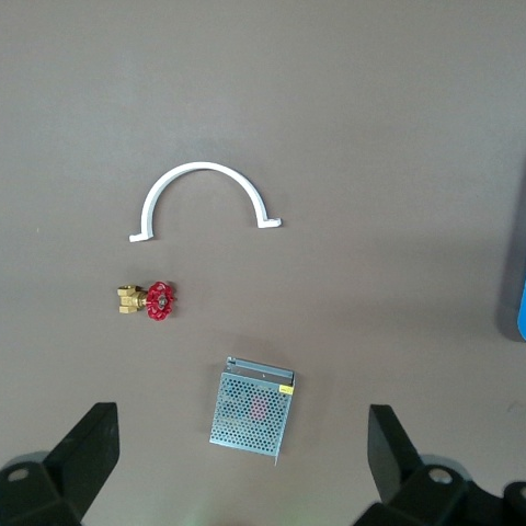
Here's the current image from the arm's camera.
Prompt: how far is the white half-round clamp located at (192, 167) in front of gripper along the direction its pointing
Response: about 39.2 centimetres

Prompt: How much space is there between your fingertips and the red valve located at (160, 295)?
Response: about 42.1 centimetres

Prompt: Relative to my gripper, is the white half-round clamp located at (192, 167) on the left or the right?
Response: left

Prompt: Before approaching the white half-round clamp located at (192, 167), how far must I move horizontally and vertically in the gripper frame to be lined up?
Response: left: 8.9 centimetres, up: 15.7 centimetres

